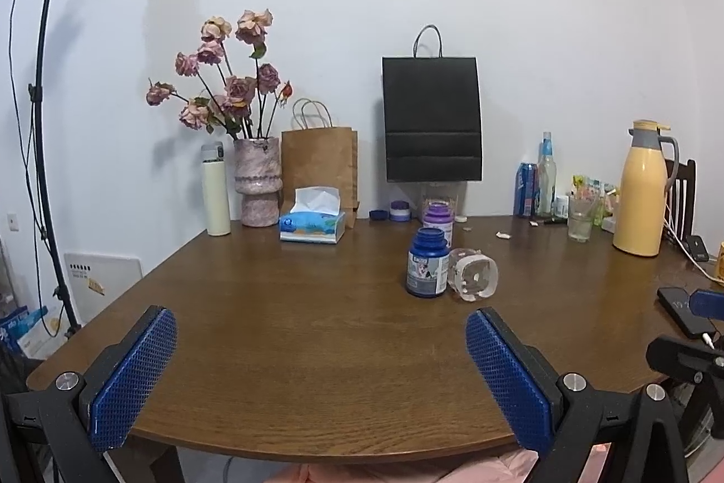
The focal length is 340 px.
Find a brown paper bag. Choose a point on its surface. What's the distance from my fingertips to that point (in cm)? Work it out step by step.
Where the fingertips would meet: pixel (319, 298), depth ≈ 13.1 cm
Brown paper bag: pixel (317, 157), depth ≈ 89.9 cm
Forward = object depth − fingertip depth = 89.9 − 13.1 = 76.8 cm
Right of the fingertips ≈ -0.6 cm
Down from the fingertips ≈ -17.1 cm
Straight-line distance = √(forward² + right² + down²) = √(76.8² + (-0.6)² + (-17.1)²) = 78.7 cm
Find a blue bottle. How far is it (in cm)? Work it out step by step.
Position in the image: (429, 252)
Edge pixels: (425, 297), (430, 227)
Apparent span = √((430 − 425)² + (297 − 227)²) = 70 px
Real span ≈ 10.5 cm
Depth = focal length × real span / apparent span = 340 × 10.5 / 70 = 51.0 cm
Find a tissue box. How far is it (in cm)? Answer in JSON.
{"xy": [315, 227], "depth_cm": 75.4}
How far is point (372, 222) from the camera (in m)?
0.933
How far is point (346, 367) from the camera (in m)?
0.342
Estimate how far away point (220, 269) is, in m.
0.625
